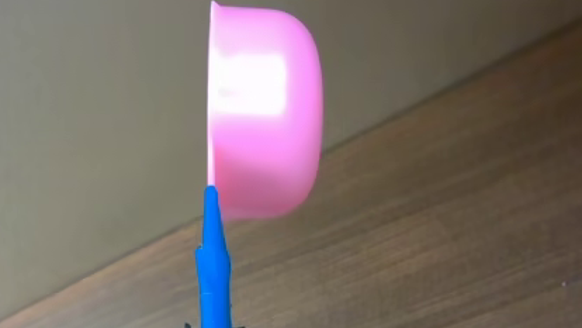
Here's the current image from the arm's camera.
Question: Is pixel [110, 182] or the pink scoop at [263, 111] the nearer one?
Answer: pink scoop at [263, 111]

Question: Compute the depth of pixel [144, 323] in camera coordinates. In millimeters, please. Just the number.
Answer: 521

Question: Please compute the straight-line distance between pixel [144, 323] and the pink scoop at [263, 111]. In millimeters, please. Just the number.
Answer: 477

Question: Check the photo: how much farther is pixel [264, 242] than pixel [179, 28]? In millimeters, please. Just the number.
Answer: 121

Question: Depth estimate for pixel [111, 164], please. In millimeters, please. Just the number.
Answer: 488

Question: How far would I have to move to get from pixel [110, 182] to pixel [146, 145] in a straight line? In millimeters, please. Just the number.
Answer: 67

Question: I want to know how far pixel [146, 145] is from the camera. In millimeters, please. Just the number.
Answer: 489

Question: What's the z-distance of pixel [478, 254] from the camera? In millimeters, please. Just the number.
Answer: 450

